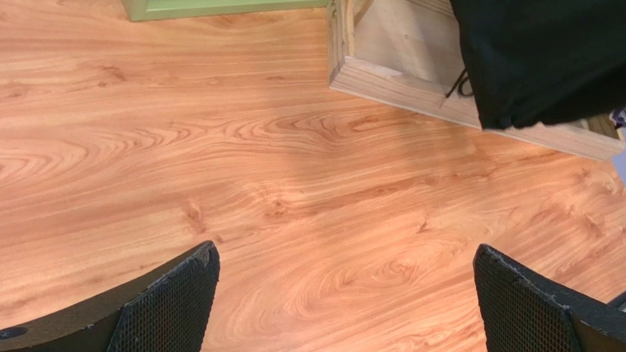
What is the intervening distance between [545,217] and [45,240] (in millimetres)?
656

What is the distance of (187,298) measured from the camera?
0.396 feet

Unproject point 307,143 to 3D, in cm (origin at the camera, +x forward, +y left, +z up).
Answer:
(54.8, 0.6, 3.9)

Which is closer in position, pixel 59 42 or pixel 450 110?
pixel 59 42

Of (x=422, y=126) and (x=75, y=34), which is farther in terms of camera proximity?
(x=422, y=126)

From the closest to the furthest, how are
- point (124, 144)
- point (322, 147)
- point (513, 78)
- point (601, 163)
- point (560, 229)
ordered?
1. point (513, 78)
2. point (124, 144)
3. point (322, 147)
4. point (560, 229)
5. point (601, 163)

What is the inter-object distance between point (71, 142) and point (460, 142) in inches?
19.89

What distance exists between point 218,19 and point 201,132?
169 millimetres

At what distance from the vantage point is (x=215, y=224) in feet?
1.510

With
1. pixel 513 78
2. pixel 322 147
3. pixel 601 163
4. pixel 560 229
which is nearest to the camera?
pixel 513 78

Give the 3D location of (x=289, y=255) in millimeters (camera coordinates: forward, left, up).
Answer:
(476, 24, -87)

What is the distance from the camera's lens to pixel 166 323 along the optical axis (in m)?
0.108

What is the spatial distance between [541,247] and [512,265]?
600 millimetres

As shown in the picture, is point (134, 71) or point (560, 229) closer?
point (134, 71)

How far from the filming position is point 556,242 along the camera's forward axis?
648mm

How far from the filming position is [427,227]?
565 mm

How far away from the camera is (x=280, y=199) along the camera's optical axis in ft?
1.642

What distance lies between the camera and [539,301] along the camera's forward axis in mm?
92

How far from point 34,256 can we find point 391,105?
0.458 meters

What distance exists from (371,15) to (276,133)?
0.282m

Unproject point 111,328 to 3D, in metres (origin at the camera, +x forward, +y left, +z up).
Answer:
(0.084, 0.038, -0.029)

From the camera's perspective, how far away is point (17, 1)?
0.483 metres

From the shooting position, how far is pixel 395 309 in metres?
0.497
